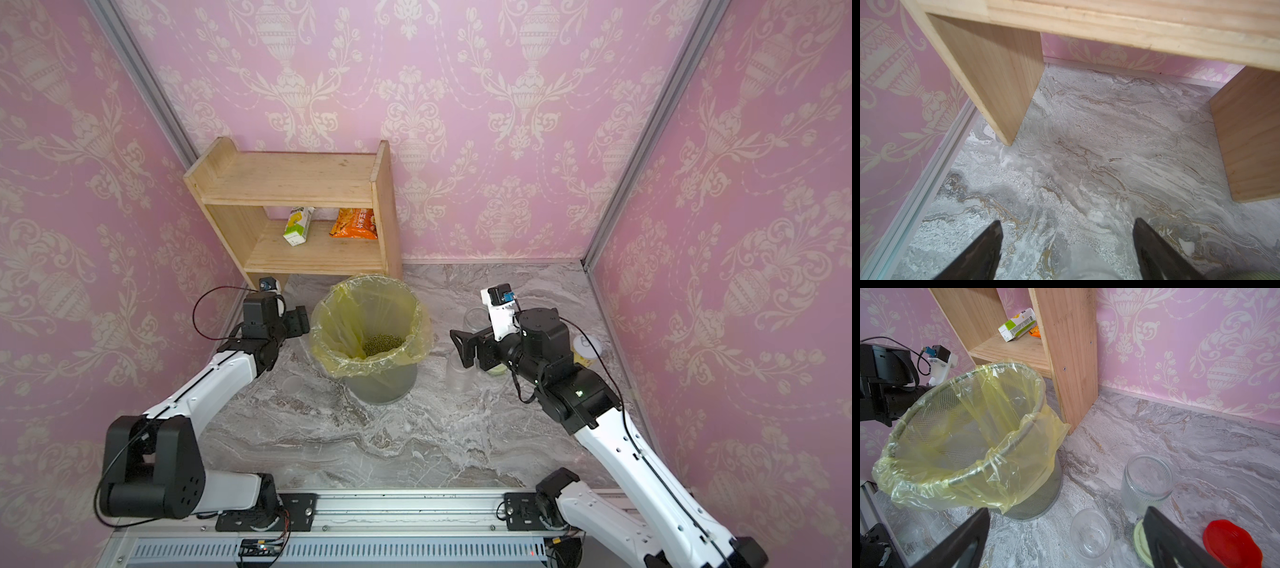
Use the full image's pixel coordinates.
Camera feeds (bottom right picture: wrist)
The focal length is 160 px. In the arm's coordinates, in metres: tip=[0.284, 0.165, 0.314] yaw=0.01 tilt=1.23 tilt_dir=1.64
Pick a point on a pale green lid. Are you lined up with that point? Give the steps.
Pale green lid: at (1139, 542)
Spot straight below the gripper: (1089, 566)
Offset right in the picture: about 0.102 m
Offset up in the picture: about 0.033 m
Picture right, in the arm's axes = (cos(yaw), sin(yaw)) = (cos(0.01), sin(0.01)) = (1.000, 0.010)
Picture up, in the arm's axes = (-sin(yaw), cos(yaw)) = (-0.010, 1.000)
Move = offset right * picture right + offset up * picture up = 0.102 * (1.000, 0.010) + 0.033 * (-0.010, 1.000) = (0.102, 0.034) m
New position = tip + move = (0.284, 0.165) + (0.102, 0.034) = (0.386, 0.199) m
Distance to move = sqrt(0.102^2 + 0.034^2) = 0.108 m
Lined up (within 0.02 m)? 0.108 >= 0.02, so no
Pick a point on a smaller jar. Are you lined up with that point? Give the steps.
Smaller jar: at (1091, 534)
Spot straight below the gripper: (1089, 566)
Offset right in the picture: about 0.009 m
Offset up in the picture: about 0.050 m
Picture right, in the arm's axes = (cos(yaw), sin(yaw)) = (cos(0.01), sin(0.01)) = (1.000, 0.010)
Picture up, in the arm's axes = (-sin(yaw), cos(yaw)) = (-0.010, 1.000)
Move = offset right * picture right + offset up * picture up = 0.009 * (1.000, 0.010) + 0.050 * (-0.010, 1.000) = (0.008, 0.050) m
New position = tip + move = (0.284, 0.165) + (0.008, 0.050) = (0.292, 0.215) m
Distance to move = sqrt(0.008^2 + 0.050^2) = 0.051 m
Lined up (within 0.02 m)? 0.051 >= 0.02, so no
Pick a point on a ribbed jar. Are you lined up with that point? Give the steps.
Ribbed jar: at (1147, 481)
Spot straight below the gripper: (1089, 566)
Offset right in the picture: about 0.112 m
Offset up in the picture: about 0.093 m
Picture right, in the arm's axes = (cos(yaw), sin(yaw)) = (cos(0.01), sin(0.01)) = (1.000, 0.010)
Picture up, in the arm's axes = (-sin(yaw), cos(yaw)) = (-0.010, 1.000)
Move = offset right * picture right + offset up * picture up = 0.112 * (1.000, 0.010) + 0.093 * (-0.010, 1.000) = (0.111, 0.094) m
New position = tip + move = (0.284, 0.165) + (0.111, 0.094) = (0.395, 0.259) m
Distance to move = sqrt(0.111^2 + 0.094^2) = 0.145 m
Lined up (within 0.02 m)? 0.145 >= 0.02, so no
